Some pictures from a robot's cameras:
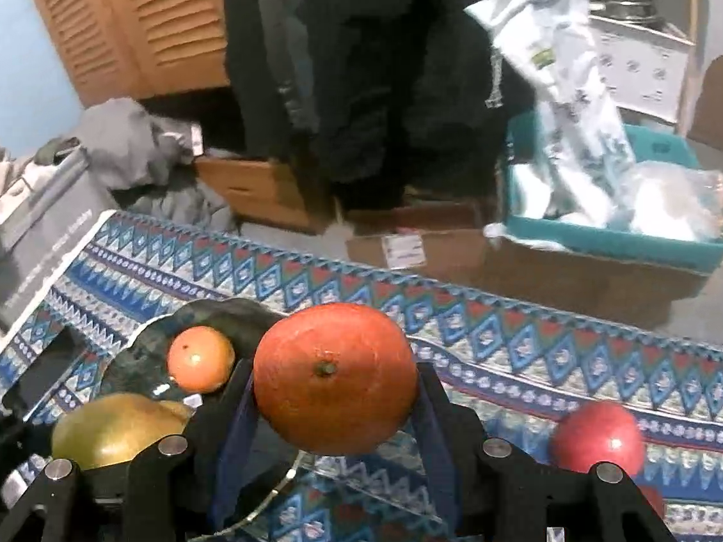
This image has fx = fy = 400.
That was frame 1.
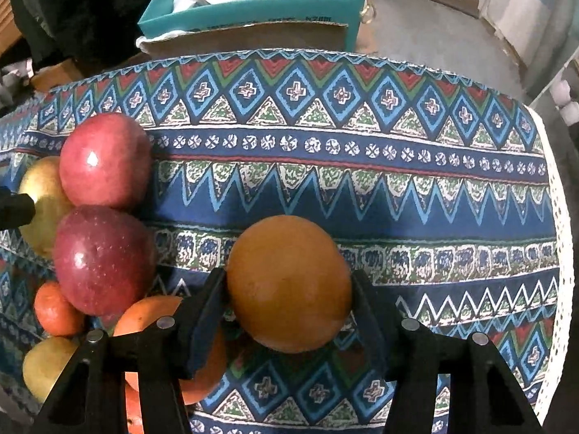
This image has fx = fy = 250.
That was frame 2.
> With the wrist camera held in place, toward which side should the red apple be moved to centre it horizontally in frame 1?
left
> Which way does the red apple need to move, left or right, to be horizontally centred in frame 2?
right
